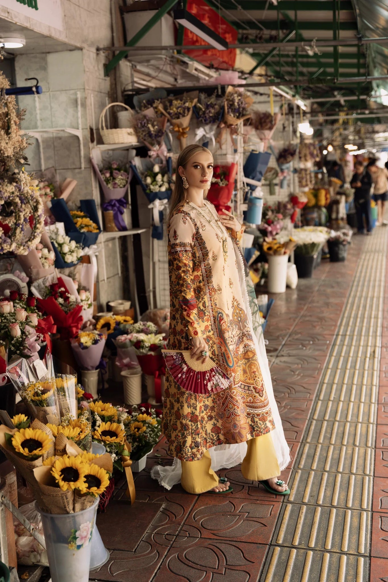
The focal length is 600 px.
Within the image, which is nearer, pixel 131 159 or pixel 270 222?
pixel 131 159

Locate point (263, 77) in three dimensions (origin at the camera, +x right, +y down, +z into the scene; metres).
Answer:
(1.50, -4.64, 12.99)

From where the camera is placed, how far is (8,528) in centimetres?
252

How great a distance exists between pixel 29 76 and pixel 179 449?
379 centimetres

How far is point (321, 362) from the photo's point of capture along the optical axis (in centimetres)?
556

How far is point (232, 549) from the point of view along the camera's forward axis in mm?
2793

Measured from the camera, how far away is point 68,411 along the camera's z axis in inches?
110

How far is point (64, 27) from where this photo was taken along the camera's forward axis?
488 cm

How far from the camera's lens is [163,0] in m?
5.83

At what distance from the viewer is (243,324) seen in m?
3.18

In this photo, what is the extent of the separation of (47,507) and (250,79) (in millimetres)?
11368

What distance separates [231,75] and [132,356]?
295 centimetres

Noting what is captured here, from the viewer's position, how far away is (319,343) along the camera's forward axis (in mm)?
6195

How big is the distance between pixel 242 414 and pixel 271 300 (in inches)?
143

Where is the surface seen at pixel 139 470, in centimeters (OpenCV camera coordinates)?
(-33, 109, 363)

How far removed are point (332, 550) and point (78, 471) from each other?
125 centimetres

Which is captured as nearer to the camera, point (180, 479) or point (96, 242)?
point (180, 479)

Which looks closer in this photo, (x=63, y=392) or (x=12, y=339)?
(x=63, y=392)

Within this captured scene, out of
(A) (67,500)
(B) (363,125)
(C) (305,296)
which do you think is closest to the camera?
(A) (67,500)

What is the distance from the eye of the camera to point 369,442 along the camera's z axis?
3871mm

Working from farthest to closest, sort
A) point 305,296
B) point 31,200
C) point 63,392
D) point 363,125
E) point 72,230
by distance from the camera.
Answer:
point 363,125 > point 305,296 > point 72,230 > point 31,200 > point 63,392

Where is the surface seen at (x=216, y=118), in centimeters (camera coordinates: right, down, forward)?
(21, -164, 568)

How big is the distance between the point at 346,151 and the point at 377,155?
15.3 metres
